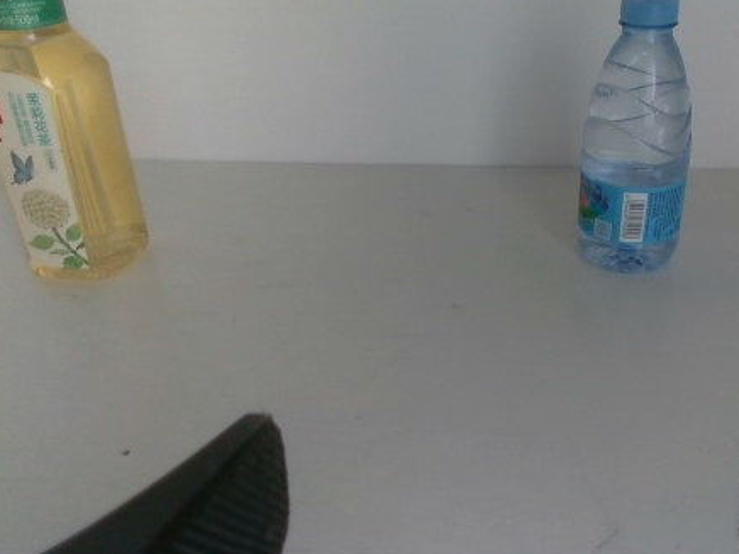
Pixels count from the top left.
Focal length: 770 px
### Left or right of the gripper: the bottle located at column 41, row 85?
Looks like left.

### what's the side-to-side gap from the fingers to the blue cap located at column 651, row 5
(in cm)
I'd say 8.5 centimetres to the right.

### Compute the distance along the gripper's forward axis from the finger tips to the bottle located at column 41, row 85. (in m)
Still 0.317 metres.

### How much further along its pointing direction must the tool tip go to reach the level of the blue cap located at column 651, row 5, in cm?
Roughly 33.8 centimetres.

